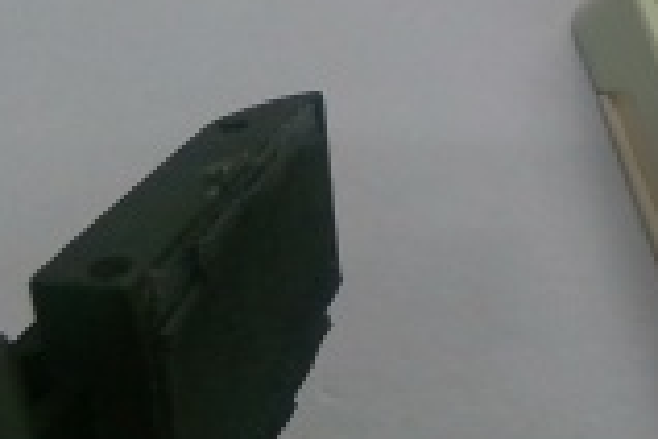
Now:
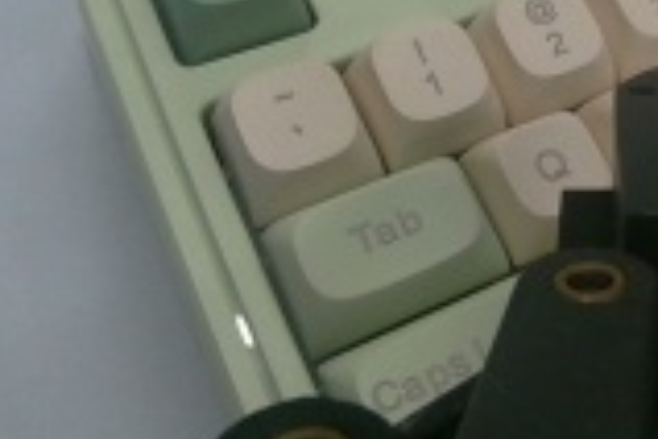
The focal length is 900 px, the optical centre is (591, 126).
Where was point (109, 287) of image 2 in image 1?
[584, 190]
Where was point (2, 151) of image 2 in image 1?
[514, 84]
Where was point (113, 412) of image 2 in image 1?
[587, 269]
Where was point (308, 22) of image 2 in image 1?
out of view
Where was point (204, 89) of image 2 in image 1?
out of view
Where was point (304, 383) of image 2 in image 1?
out of view
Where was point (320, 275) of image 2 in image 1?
out of view
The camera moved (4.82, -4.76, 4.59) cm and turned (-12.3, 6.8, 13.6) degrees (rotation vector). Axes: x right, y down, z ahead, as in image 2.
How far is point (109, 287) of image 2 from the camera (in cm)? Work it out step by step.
Match in image 1: (584, 190)
Lens distortion: small
With the camera's turn undone = (584, 190) rotated by (12.3, -6.8, -13.6) degrees = (469, 10)
Disparity in x = 469 - 109 = 360 px
Pixels from centre = 469 - 591 = -122 px
Depth = (focal length × move right - pixels from centre × move ahead) / disparity = (900 × 4.82 - (-122) × 4.59) / 360 = (4338 - (-559.98)) / 360 = 4897.98 / 360 = 13.6 cm
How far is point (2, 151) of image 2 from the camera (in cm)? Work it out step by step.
Match in image 1: (514, 84)
Lens distortion: too large to triangulate
Estimated depth ≈ 14.3 cm
